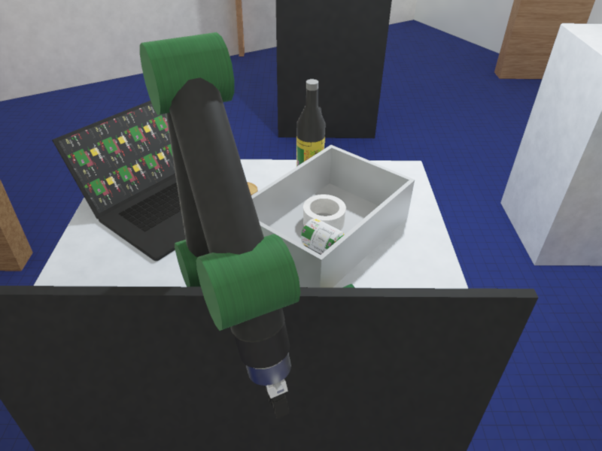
The depth of the bottle near (310, 126) is one hundred twenty-seven centimetres.
Along the camera's viewing axis, the jar near (320, 235) is one hundred thirteen centimetres out.
The z-distance from the camera to the laptop near (129, 177) is one hundred thirty-one centimetres.
The distance between the lens and the spot at pixel (261, 292) is sixty centimetres.
The spot at pixel (205, 123) sits sixty-five centimetres from the camera.
